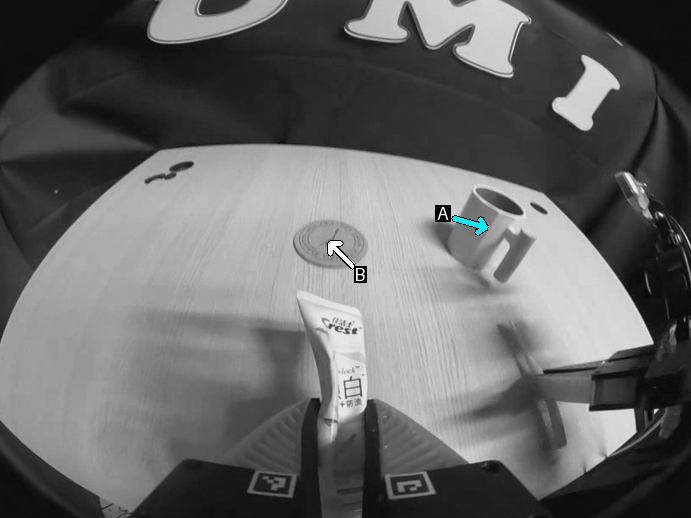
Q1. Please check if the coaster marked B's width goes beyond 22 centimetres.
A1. No

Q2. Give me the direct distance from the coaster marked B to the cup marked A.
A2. Measured point to point, the coaster marked B and the cup marked A are 18.8 centimetres apart.

